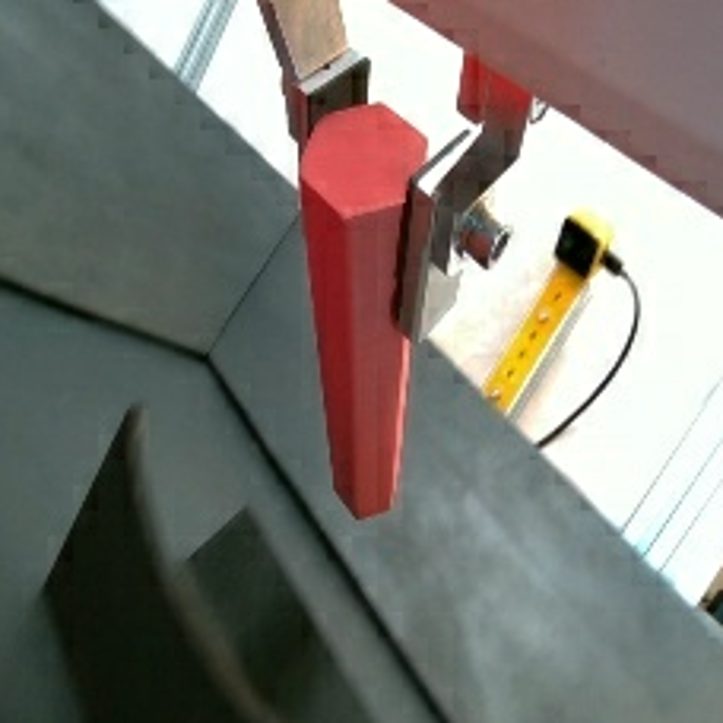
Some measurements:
Looking through the camera, pixel (661, 600) is about 0.39 m away.
Pixel (90, 106) sits 0.40 m from the camera.
The segment joining pixel (553, 144) and pixel (537, 426) has a length of 0.25 m.
The depth of pixel (537, 426) is 0.57 m.
Pixel (293, 629) is at a depth of 0.25 m.
The camera depth at pixel (274, 635) is 0.25 m.
